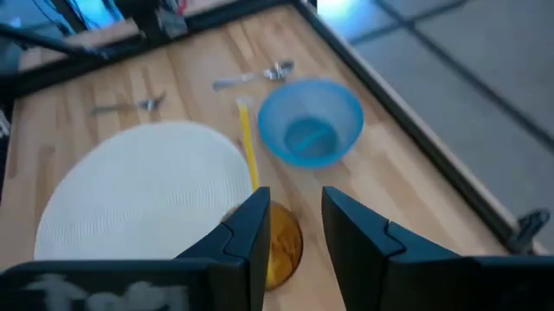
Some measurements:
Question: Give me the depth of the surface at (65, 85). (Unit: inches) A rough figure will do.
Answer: approx. 26 inches

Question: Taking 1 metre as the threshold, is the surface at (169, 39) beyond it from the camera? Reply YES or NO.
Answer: NO

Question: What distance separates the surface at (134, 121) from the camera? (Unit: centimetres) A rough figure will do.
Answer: approx. 58 centimetres

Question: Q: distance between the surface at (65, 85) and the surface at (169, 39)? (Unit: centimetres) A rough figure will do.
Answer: approx. 27 centimetres

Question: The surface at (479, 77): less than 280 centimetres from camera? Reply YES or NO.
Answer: YES

